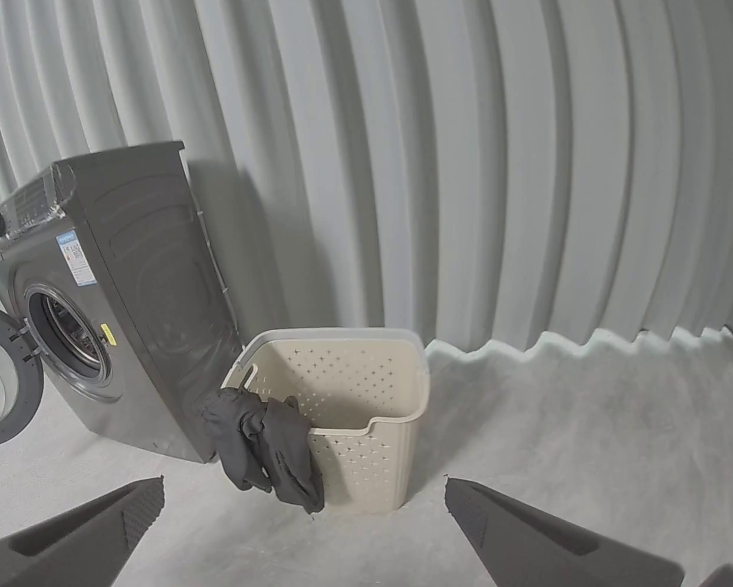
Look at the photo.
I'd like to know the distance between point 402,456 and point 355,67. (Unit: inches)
about 37.1 in
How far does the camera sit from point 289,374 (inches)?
about 28.8 in
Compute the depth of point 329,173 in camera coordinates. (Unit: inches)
about 34.3 in
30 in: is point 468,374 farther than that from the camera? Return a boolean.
true
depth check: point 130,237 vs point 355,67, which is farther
point 355,67
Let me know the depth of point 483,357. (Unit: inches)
about 42.3 in
